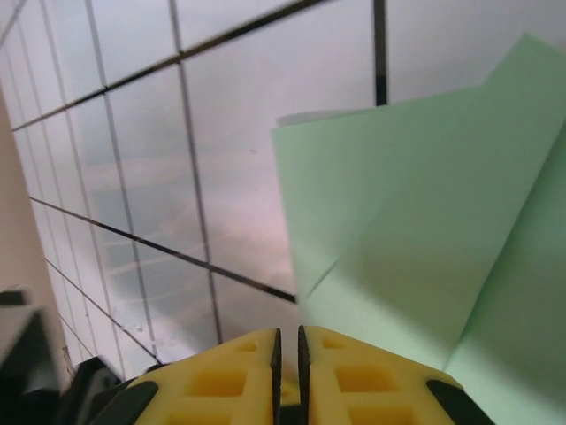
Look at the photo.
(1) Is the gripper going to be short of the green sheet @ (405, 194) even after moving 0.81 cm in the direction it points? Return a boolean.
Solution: True
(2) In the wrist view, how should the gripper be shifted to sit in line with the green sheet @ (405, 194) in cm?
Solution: Jog 3.1 cm to the right and 3.6 cm up.
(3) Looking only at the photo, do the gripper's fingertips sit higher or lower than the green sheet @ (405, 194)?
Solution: In the photo, the gripper's fingertips appear lower than the green sheet @ (405, 194).
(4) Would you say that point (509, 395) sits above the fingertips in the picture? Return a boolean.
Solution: False.
